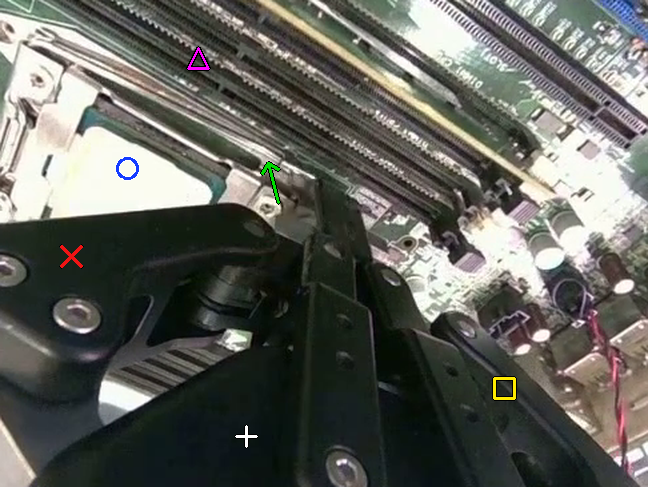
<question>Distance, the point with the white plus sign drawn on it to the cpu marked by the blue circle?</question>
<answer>Roughly 10.0 cm</answer>
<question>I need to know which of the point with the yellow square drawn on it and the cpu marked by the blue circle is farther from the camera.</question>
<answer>The cpu marked by the blue circle</answer>
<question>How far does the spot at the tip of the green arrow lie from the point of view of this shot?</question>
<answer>Roughly 15.1 cm</answer>
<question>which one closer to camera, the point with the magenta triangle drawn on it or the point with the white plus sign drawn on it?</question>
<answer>The point with the white plus sign drawn on it</answer>
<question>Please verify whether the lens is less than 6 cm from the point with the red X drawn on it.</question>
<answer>No</answer>
